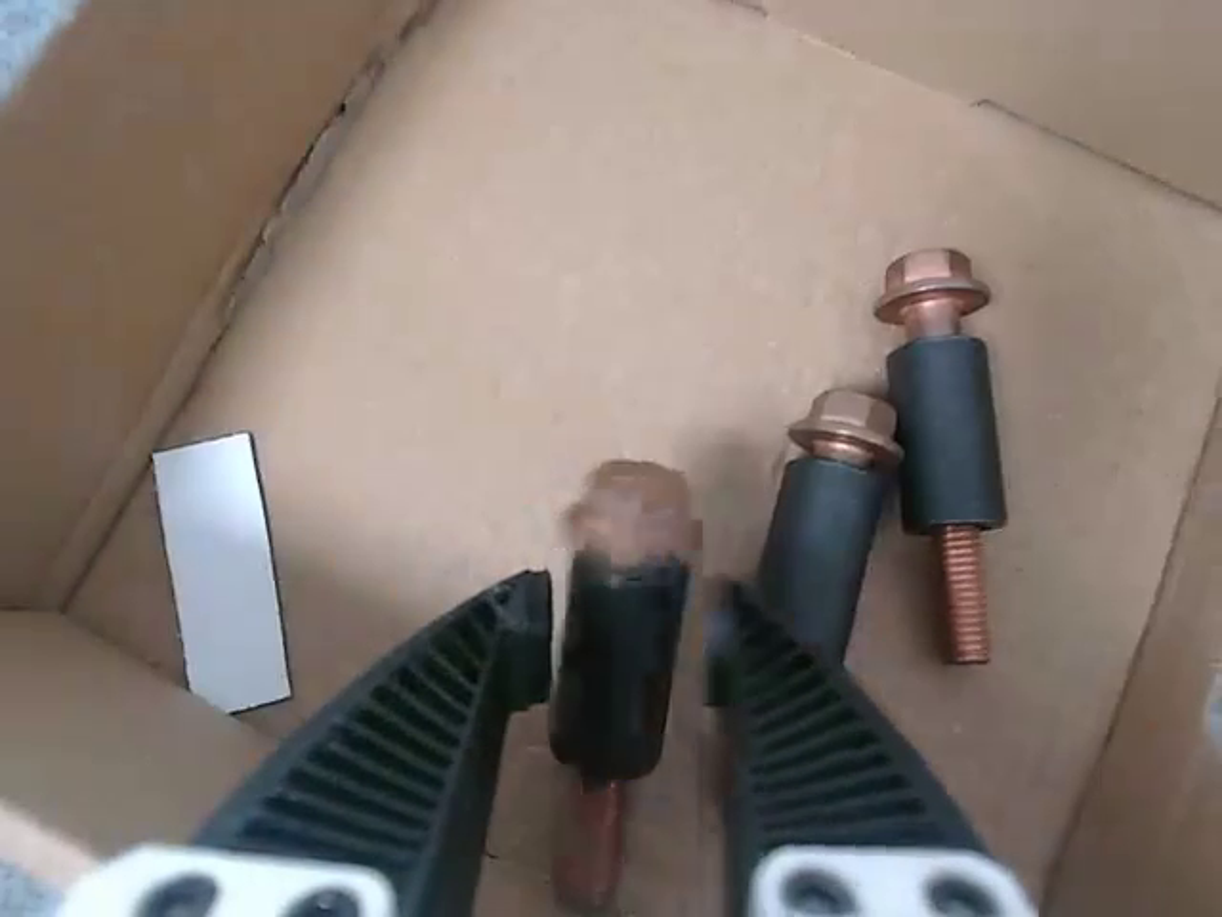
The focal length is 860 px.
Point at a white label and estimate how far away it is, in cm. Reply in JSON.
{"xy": [220, 570], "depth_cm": 15.7}
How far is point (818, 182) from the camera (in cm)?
18.1
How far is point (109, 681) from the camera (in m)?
0.137
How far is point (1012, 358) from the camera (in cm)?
17.4
